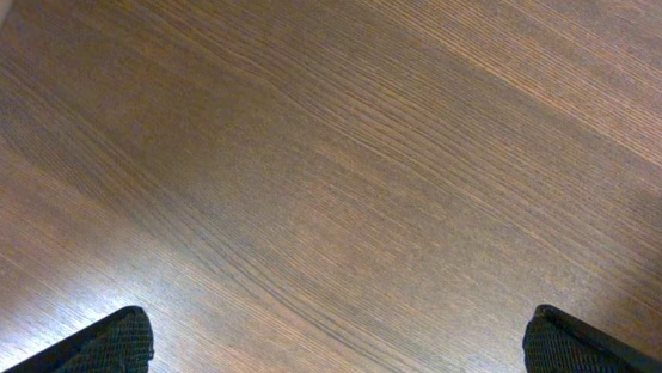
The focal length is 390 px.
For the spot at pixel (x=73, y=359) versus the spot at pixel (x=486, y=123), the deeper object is the spot at pixel (x=486, y=123).
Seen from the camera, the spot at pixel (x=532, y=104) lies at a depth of 32.2 centimeters.
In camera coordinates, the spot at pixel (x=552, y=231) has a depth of 32.1 centimeters.
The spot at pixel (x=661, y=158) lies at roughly 30.8 centimeters from the camera.
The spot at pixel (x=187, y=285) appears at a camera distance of 36.8 centimeters.
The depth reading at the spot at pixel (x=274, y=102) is 35.3 centimeters.
